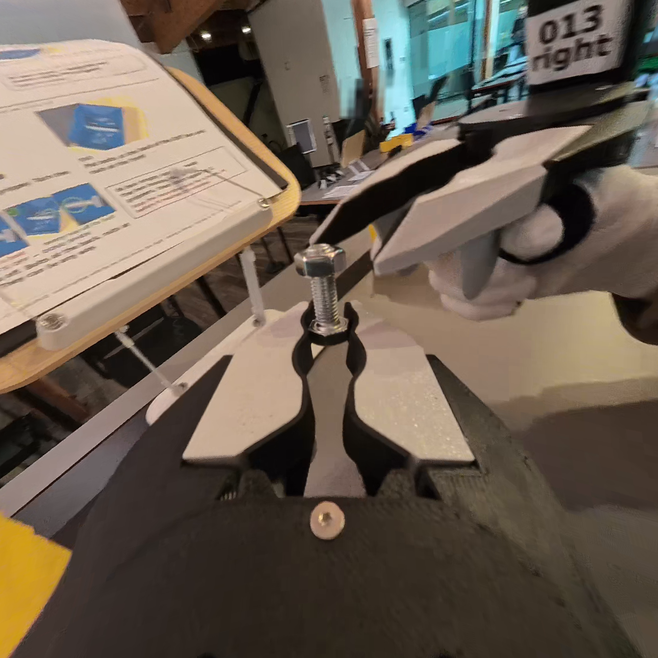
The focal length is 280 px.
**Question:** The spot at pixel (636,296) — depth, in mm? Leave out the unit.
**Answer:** 172

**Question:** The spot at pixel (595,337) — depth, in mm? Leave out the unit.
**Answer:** 262

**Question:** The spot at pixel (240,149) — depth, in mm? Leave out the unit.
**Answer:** 308

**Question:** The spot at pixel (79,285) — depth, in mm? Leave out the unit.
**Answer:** 206

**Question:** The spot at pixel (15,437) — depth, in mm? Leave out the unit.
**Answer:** 1516

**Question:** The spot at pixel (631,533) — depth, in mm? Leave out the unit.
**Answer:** 162

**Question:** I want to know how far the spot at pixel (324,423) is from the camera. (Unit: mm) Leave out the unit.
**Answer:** 274

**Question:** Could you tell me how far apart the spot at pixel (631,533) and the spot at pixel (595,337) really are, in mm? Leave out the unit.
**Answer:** 169

